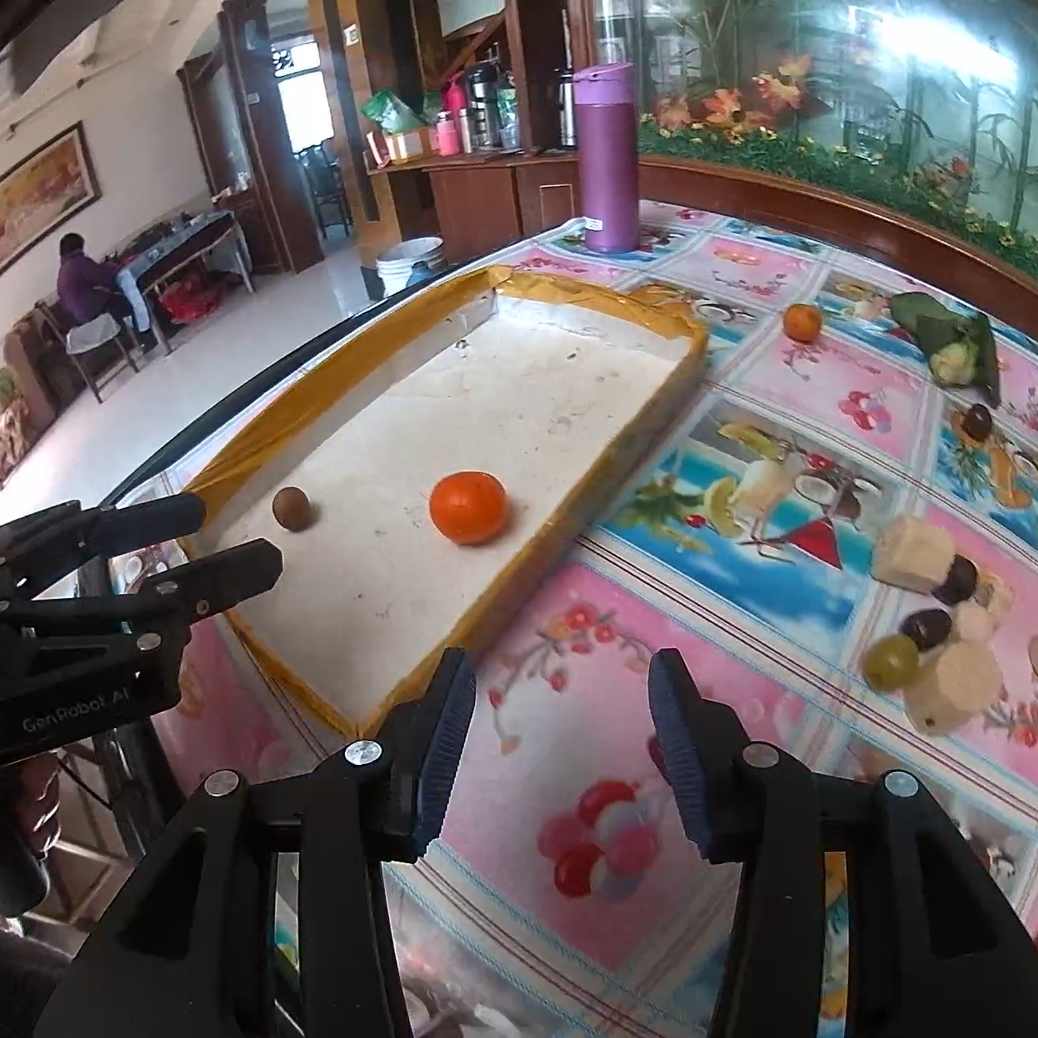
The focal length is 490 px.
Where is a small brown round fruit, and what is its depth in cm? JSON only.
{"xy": [291, 506], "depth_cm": 23.2}
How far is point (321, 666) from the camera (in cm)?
19.0
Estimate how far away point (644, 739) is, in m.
0.165
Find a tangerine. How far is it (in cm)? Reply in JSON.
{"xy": [469, 502], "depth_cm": 21.0}
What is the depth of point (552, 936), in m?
0.120
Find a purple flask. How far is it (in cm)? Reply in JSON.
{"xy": [620, 174], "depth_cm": 39.9}
